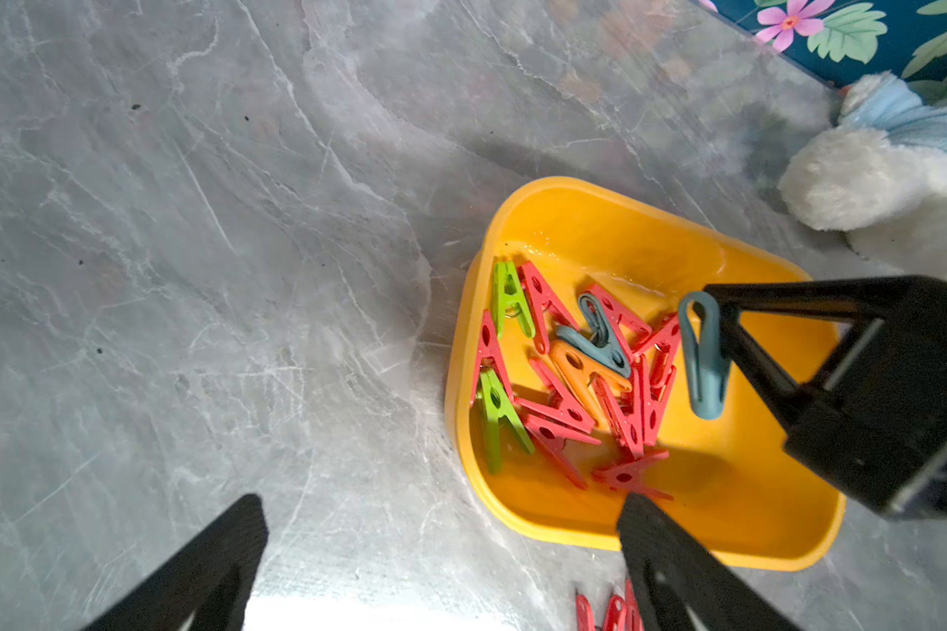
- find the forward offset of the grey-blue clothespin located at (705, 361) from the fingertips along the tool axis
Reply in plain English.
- Moving straight along its axis, the tool tip reaches the level of the grey-blue clothespin located at (705, 361) after 6.8cm.
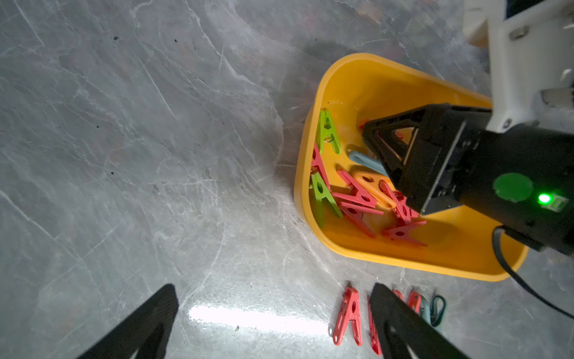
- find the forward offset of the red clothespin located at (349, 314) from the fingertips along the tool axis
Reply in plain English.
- Moving straight along its axis, the tool tip reaches the level of the red clothespin located at (349, 314) after 6.9cm.
